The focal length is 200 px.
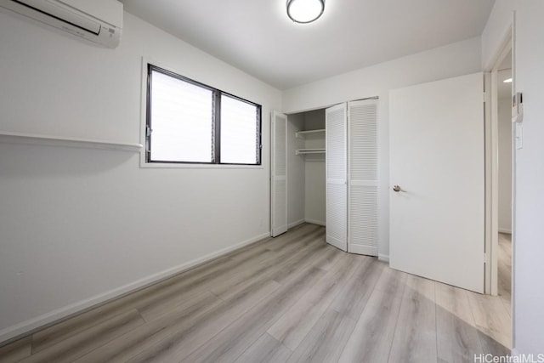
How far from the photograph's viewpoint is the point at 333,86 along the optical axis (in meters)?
3.11

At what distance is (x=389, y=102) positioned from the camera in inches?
96.7

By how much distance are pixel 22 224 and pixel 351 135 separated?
3377 mm

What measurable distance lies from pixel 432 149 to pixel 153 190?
117 inches

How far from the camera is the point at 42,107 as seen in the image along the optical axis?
150cm

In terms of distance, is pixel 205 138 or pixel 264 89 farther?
pixel 264 89

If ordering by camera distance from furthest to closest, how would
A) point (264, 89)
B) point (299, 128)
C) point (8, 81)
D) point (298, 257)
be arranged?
point (299, 128) > point (264, 89) > point (298, 257) > point (8, 81)

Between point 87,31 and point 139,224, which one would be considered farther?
point 139,224

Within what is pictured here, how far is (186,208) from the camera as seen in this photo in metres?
2.37

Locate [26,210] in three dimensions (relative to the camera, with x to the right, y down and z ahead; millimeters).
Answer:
(-1755, 207, 1452)

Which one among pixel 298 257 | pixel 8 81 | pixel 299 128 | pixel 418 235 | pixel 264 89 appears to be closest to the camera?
pixel 8 81

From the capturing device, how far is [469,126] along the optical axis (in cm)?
200

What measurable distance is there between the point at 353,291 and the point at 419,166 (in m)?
1.53

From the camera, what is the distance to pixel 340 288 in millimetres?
2018

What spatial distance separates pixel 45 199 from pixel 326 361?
2.26 m

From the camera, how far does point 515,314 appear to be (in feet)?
4.02

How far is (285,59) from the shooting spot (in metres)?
2.65

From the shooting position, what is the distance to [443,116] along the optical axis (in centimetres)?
212

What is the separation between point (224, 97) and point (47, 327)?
2.82 meters

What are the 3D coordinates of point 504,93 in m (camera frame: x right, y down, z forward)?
(3.97, -1.49, 3.46)

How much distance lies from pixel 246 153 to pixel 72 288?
7.74 ft

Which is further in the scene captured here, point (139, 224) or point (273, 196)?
point (273, 196)

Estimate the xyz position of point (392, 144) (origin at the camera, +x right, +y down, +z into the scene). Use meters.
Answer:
(1.45, -0.44, 2.44)
